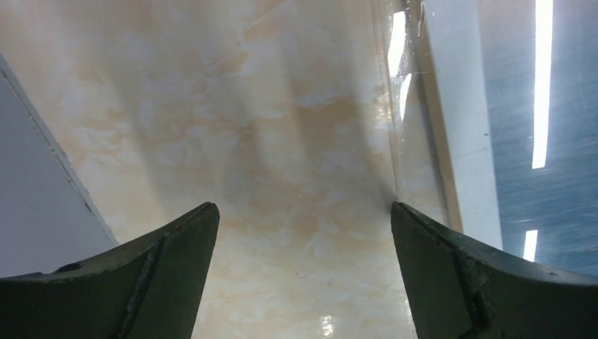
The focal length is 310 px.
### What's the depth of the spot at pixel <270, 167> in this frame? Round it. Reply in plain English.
6 inches or so.

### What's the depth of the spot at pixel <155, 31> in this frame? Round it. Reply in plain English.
5 inches or so.

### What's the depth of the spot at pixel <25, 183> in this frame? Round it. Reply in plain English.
7 inches or so.

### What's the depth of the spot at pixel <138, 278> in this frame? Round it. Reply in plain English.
3 inches or so.

